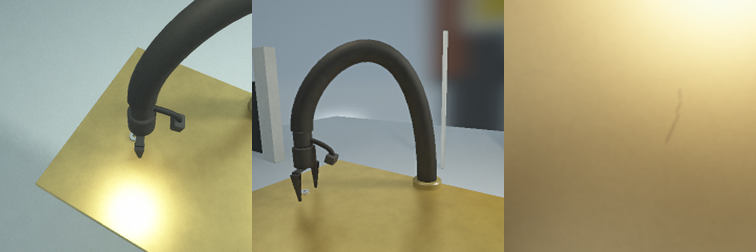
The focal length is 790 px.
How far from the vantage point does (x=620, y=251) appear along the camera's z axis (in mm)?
118

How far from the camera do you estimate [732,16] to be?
10.5 cm

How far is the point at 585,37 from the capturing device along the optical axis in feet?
0.36

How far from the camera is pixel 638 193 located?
0.377 feet

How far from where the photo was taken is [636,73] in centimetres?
10.9
